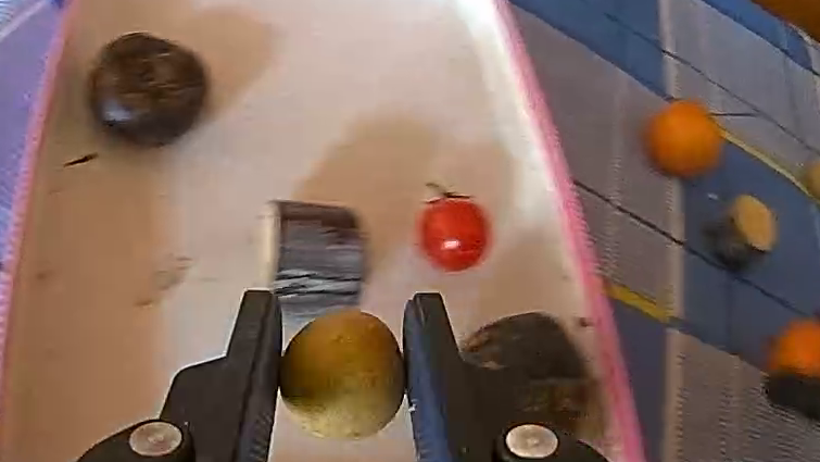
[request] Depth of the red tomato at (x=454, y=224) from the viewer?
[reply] 227 millimeters or so.
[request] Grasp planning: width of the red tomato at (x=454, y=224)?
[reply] Something like 25 millimeters.
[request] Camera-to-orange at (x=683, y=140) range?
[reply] The orange at (x=683, y=140) sits about 310 millimeters away.
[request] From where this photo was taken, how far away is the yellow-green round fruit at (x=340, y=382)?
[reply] 102 millimeters or so.
